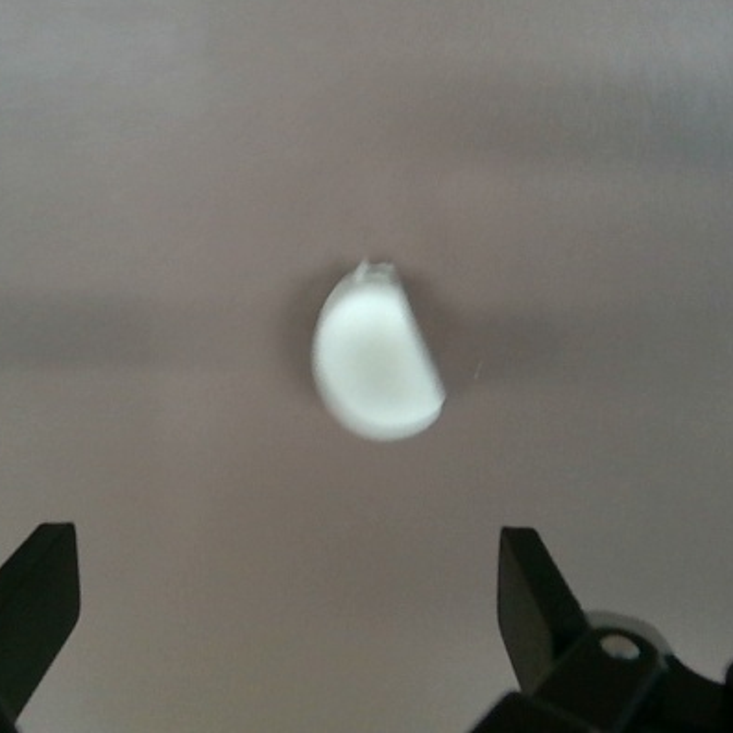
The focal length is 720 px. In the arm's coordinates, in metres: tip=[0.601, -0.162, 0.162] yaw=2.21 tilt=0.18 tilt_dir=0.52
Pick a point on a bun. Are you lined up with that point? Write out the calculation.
Bun: at (379, 355)
Where the gripper would land: (312, 370)
Error right in the picture ~ 0.027 m
Error up in the picture ~ 0.008 m
Picture right, in the arm's axes = (cos(yaw), sin(yaw)) = (cos(2.21), sin(2.21)) = (-0.597, 0.803)
Picture up, in the arm's axes = (-sin(yaw), cos(yaw)) = (-0.803, -0.597)
Move = error right * picture right + error up * picture up = 0.027 * (-0.597, 0.803) + 0.008 * (-0.803, -0.597) = (-0.023, 0.017) m
Target = tip + move = (0.601, -0.162) + (-0.023, 0.017) = (0.578, -0.145) m
Length of the move = sqrt((-0.023)**2 + 0.017**2) = 0.029 m
Lined up (within 0.02 m)? 0.029 >= 0.02, so no
